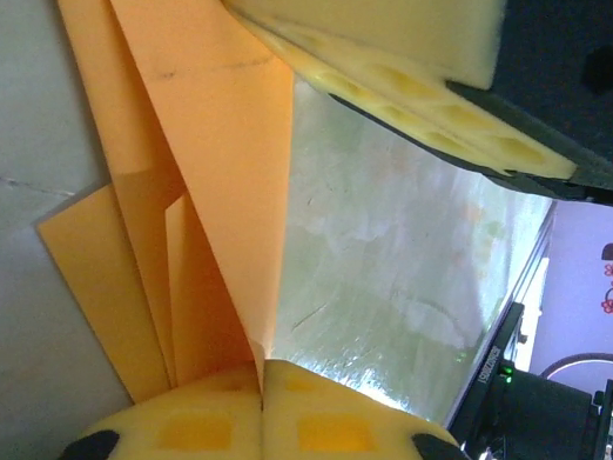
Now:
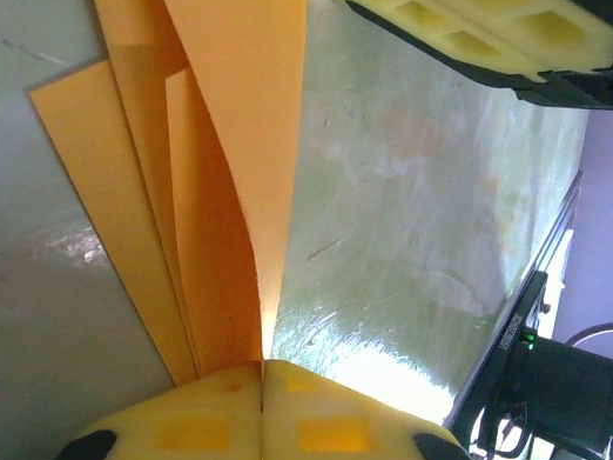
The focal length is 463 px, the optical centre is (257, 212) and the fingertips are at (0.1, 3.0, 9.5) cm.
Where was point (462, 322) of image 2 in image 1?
[443, 357]
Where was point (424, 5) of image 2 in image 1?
[401, 111]
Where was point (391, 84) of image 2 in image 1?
[371, 155]
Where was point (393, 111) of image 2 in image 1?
[374, 180]
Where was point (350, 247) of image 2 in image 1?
[332, 313]
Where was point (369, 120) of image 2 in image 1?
[351, 192]
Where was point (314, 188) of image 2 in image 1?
[298, 264]
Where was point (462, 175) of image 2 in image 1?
[439, 227]
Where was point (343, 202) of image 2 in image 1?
[326, 272]
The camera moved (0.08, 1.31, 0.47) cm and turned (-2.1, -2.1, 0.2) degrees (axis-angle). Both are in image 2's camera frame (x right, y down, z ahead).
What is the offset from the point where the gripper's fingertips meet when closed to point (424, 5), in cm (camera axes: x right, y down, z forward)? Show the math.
Same point in image 1: (401, 111)
Lens distortion: small
With the camera's turn undone = (401, 111) rotated by (2.1, 2.1, -0.2) degrees = (421, 91)
Shift in y = 91 - 5 = 86 px
Pixels from centre = 91 - 212 = -121 px
Depth = (focal length · move down - pixels from centre · move ahead) / shift = (463 · 1.31 - (-121) · 0.47) / 86 = (606.53 - (-56.87)) / 86 = 663.4 / 86 = 7.7 cm
Right of the camera = (x - centre x) · depth / focal length = (424 - 257) · 7.7 / 463 = 2.8 cm
Down from the camera = (y - centre y) · depth / focal length = (5 - 212) · 7.7 / 463 = -3.4 cm
From the fingertips = (right, down, depth) - fingertips = (2.8, -3.4, 7.7) - (0.1, 3.0, 9.5) = (2.7, -6.4, -1.8) cm
Would closing now pinch that exact spot? no
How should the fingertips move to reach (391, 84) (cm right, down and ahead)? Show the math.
Same point in image 1: (371, 155)
Lens distortion: small
With the camera's turn undone = (371, 155) rotated by (2.1, 2.1, -0.2) degrees = (390, 137)
Shift in y = 137 - 84 = 53 px
Pixels from centre = 137 - 212 = -75 px
Depth = (focal length · move down - pixels from centre · move ahead) / shift = (463 · 1.31 - (-75) · 0.47) / 53 = (606.53 - (-35.25)) / 53 = 641.78 / 53 = 12.1 cm
Right of the camera = (x - centre x) · depth / focal length = (391 - 257) · 12.1 / 463 = 3.5 cm
Down from the camera = (y - centre y) · depth / focal length = (84 - 212) · 12.1 / 463 = -3.3 cm
From the fingertips = (right, down, depth) - fingertips = (3.5, -3.3, 12.1) - (0.1, 3.0, 9.5) = (3.4, -6.3, 2.6) cm
Would closing now pinch that exact spot? no
